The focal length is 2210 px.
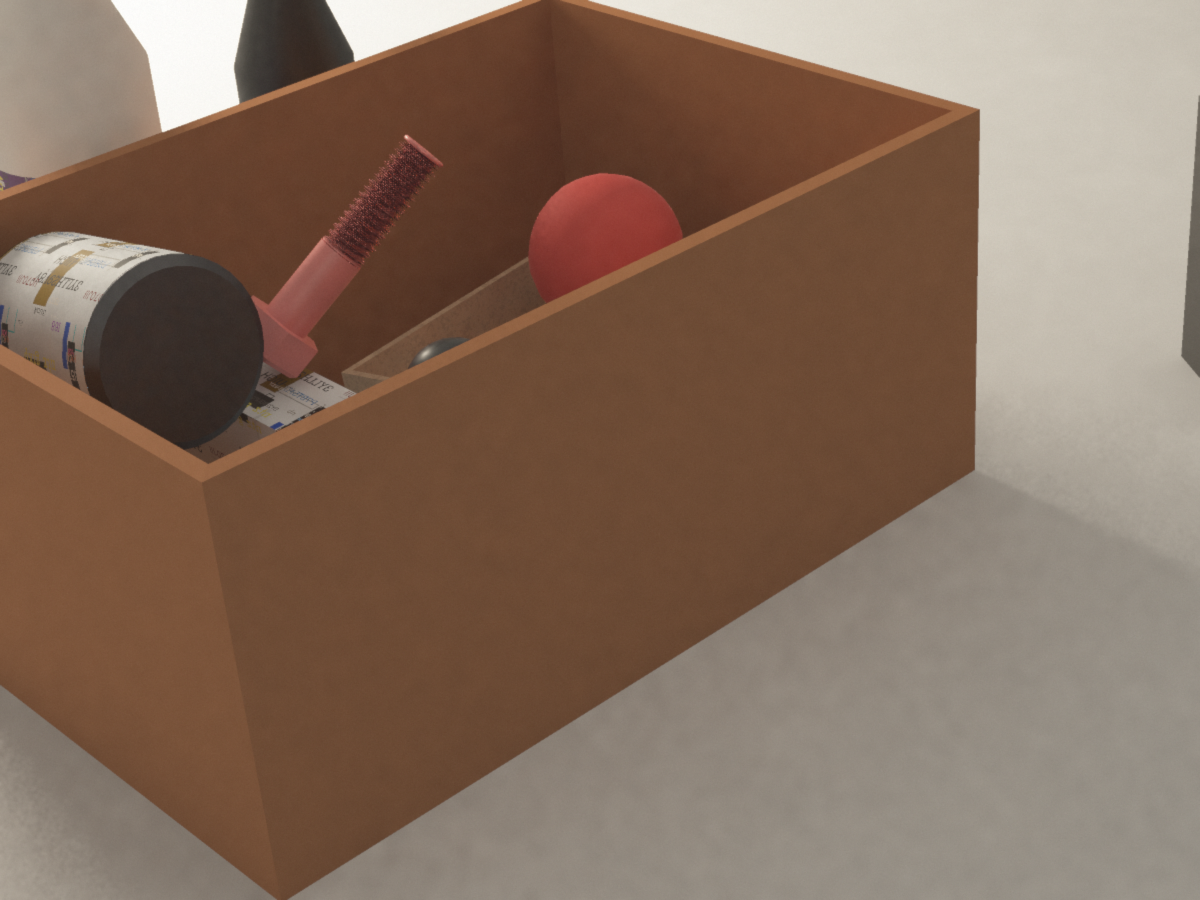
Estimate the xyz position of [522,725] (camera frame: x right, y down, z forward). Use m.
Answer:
(-0.029, 0.102, 0.821)

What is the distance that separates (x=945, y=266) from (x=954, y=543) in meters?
0.116

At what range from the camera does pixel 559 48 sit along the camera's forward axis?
106.4cm

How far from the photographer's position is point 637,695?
2.795 ft

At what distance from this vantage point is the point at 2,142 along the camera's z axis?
37.59 inches

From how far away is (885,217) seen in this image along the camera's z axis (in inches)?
34.37

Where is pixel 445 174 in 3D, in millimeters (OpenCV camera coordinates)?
(-73, -130, 1045)

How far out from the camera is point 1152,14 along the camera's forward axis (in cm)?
146.2

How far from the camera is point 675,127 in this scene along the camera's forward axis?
3.359ft

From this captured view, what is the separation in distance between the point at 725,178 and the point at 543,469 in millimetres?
275

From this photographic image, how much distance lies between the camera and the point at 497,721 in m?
0.810

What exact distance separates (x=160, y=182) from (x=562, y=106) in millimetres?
228

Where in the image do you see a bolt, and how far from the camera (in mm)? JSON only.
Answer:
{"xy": [338, 260], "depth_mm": 871}

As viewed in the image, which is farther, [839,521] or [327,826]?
[839,521]

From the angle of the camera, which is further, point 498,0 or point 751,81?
point 498,0

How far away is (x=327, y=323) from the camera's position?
1.025 m

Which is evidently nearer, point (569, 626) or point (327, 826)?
point (327, 826)

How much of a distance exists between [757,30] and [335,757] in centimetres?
85.3
